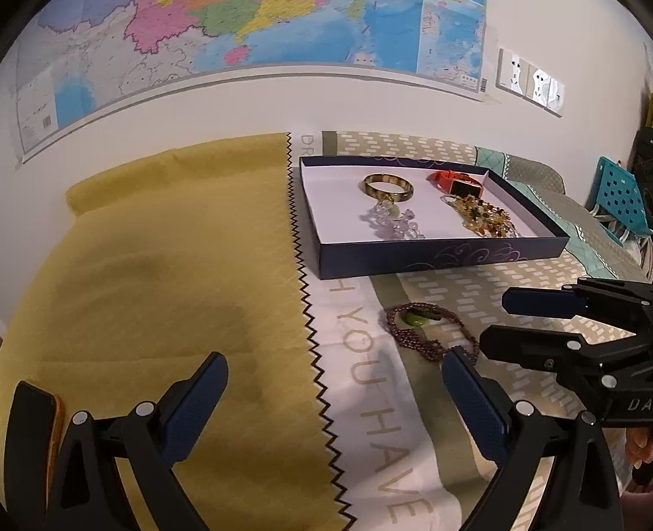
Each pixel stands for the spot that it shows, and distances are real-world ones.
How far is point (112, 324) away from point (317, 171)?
0.278 metres

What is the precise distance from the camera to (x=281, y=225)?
0.813ft

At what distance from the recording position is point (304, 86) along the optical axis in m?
0.331

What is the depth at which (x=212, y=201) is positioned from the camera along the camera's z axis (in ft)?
0.956

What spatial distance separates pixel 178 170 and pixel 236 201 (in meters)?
0.152

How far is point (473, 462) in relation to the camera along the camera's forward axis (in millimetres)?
94

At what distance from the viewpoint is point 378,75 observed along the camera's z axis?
332mm

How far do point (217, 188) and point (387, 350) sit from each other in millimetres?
292

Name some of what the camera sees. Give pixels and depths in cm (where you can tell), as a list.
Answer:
- map (245,27)
- blue chair (622,196)
- yellow cloth (159,292): 17.7 cm
- tray (440,257): 19.8 cm

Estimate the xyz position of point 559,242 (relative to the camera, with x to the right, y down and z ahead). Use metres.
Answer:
(0.264, -0.031, 0.214)

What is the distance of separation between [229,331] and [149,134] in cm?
37.3

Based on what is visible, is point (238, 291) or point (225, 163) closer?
point (238, 291)

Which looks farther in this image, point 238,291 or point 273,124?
point 273,124

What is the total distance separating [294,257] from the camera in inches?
8.41

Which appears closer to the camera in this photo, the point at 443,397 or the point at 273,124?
the point at 443,397

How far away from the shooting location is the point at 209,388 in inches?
3.51

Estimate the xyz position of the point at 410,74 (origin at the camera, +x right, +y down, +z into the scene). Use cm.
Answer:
(13.3, -31.2, 33.4)

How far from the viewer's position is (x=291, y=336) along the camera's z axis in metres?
0.156
